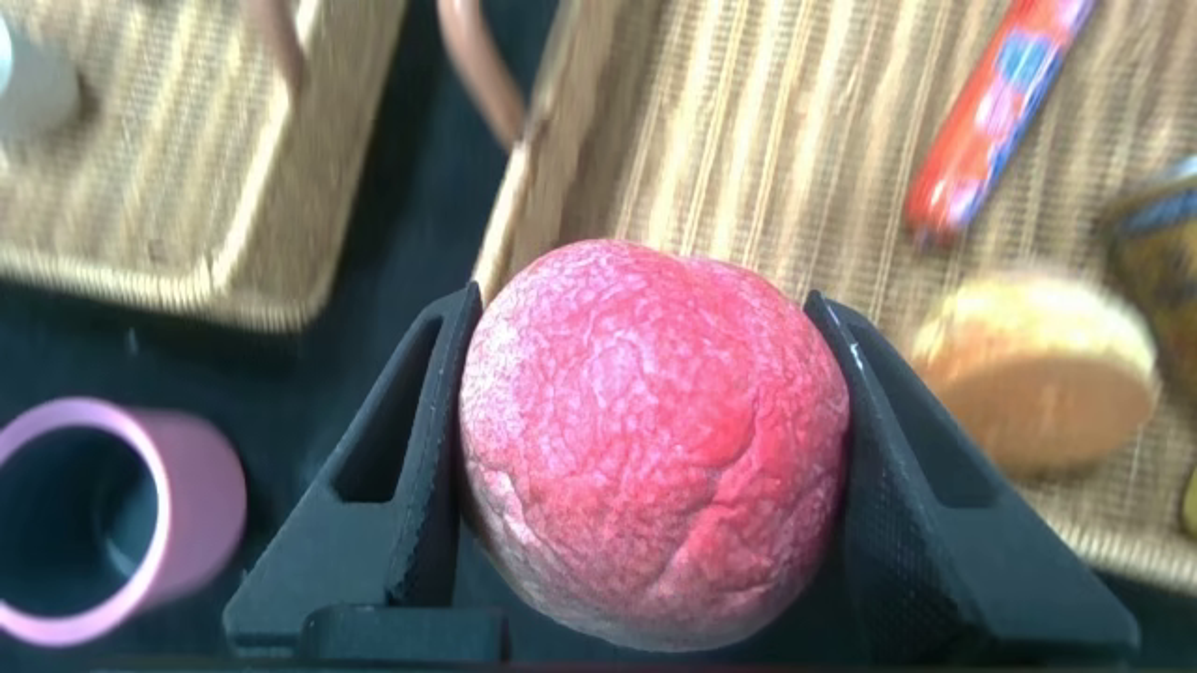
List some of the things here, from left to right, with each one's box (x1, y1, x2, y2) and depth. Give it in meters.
pink cup: [0, 398, 247, 647]; 0.288 m
wicker basket: [0, 0, 406, 331]; 0.322 m
wicker basket: [475, 0, 1197, 594]; 0.283 m
round bread bun: [909, 269, 1160, 477]; 0.199 m

